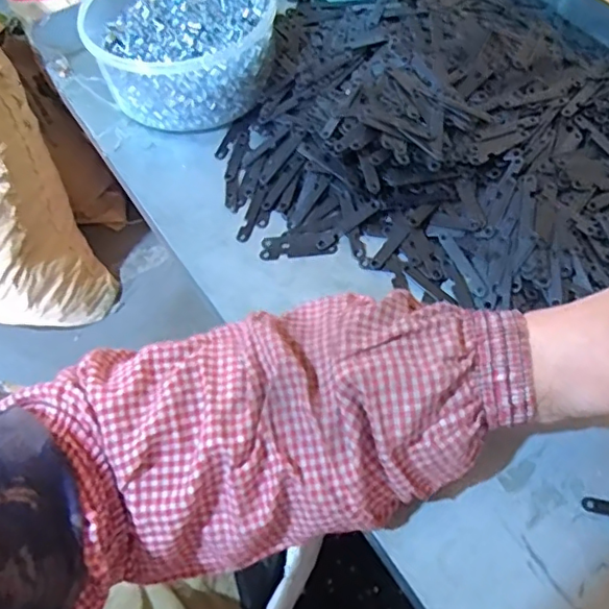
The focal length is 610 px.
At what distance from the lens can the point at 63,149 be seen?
1.405 metres

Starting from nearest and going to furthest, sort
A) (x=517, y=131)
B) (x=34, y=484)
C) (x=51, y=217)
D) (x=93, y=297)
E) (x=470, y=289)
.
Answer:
1. (x=34, y=484)
2. (x=470, y=289)
3. (x=517, y=131)
4. (x=51, y=217)
5. (x=93, y=297)

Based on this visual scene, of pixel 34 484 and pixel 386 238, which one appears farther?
pixel 386 238

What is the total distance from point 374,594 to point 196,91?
2.019ft

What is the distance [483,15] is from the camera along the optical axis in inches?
19.43

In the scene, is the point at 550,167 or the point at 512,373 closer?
the point at 512,373

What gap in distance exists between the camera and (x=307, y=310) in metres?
0.328

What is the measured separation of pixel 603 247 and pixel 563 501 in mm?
168

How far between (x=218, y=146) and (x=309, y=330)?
0.749 feet

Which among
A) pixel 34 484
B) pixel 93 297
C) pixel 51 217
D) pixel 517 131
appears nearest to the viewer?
pixel 34 484

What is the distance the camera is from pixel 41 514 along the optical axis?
0.251 m

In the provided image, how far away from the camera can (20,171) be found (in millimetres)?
1162

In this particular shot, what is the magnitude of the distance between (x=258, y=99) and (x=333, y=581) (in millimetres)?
577

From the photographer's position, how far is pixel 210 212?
1.454 feet

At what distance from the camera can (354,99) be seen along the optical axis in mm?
439

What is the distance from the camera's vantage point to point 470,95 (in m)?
0.444

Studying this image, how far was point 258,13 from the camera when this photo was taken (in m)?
0.495

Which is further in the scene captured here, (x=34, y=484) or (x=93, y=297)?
(x=93, y=297)

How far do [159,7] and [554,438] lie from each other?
1.471ft

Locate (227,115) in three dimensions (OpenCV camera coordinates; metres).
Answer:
(-0.061, -0.150, 0.480)

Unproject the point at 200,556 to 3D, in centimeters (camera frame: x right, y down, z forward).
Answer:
(-5.2, 12.6, 30.8)

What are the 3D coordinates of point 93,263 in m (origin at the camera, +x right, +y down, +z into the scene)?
(-0.458, -0.090, 1.331)

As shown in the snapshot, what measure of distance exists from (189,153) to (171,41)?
0.091m
